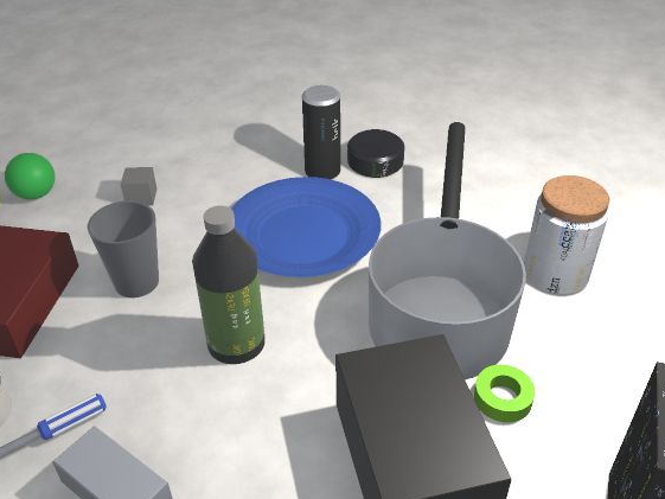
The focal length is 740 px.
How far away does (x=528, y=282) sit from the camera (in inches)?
36.48

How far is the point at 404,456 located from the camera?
0.648 metres

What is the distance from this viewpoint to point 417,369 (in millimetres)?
720

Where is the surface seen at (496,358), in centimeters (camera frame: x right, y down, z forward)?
(18.0, 12.0, 81.8)

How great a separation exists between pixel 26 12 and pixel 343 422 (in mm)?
1216

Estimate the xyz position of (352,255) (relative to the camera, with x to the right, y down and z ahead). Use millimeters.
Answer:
(26, 7, 944)

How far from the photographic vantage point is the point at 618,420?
774 millimetres

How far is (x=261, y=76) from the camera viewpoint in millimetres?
1326

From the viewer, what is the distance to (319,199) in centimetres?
104.2

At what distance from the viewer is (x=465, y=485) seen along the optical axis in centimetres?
62.8

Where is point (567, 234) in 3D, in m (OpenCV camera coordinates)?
(0.266, -0.018, 0.843)

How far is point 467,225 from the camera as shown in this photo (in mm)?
869

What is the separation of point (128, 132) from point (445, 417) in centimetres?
75.3

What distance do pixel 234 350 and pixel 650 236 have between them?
1.879 feet

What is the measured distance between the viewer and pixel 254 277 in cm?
77.2
